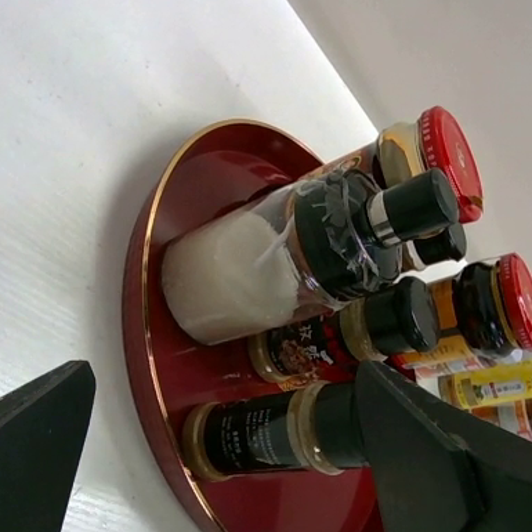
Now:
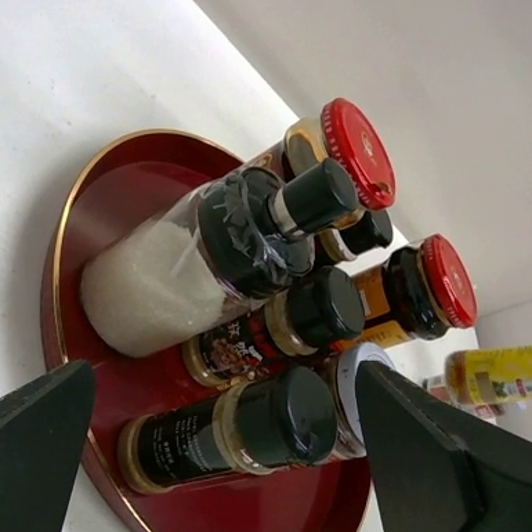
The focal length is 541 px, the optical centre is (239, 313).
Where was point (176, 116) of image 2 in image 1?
[257, 107]
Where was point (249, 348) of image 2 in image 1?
[320, 352]
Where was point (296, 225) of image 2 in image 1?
[392, 232]
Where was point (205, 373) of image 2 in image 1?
[270, 370]
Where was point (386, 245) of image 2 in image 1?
[458, 258]
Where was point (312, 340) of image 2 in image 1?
[384, 349]
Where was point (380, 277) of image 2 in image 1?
[450, 290]
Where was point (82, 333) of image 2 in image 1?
[160, 315]
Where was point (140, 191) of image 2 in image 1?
[220, 178]
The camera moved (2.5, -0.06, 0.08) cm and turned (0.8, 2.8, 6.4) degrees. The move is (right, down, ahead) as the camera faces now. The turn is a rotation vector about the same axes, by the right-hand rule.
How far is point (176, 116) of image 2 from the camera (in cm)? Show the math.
Match in image 1: (257, 107)
Lens distortion: small
Corrected for the turn = (257, 107) rotated by (-0.8, -2.8, -6.4) degrees = (208, 116)
Shift in x = 208 − 176 = 32 px
Pixels from centre = 208 − 239 = -31 px
Depth = (focal length × move right − pixels from centre × move ahead) / shift = (541 × 2.5 − (-31) × 0.08) / 32 = (1352.5 − (-2.48)) / 32 = 1354.98 / 32 = 42.3 cm
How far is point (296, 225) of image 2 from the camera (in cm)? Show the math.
Match in image 1: (392, 232)
Lens distortion: small
Corrected for the turn = (392, 232) rotated by (-0.8, -2.8, -6.4) degrees = (354, 226)
Shift in x = 354 − 296 = 58 px
Pixels from centre = 354 − 239 = 115 px
Depth = (focal length × move right − pixels from centre × move ahead) / shift = (541 × 2.5 − 115 × 0.08) / 58 = (1352.5 − 9.2) / 58 = 1343.3 / 58 = 23.2 cm
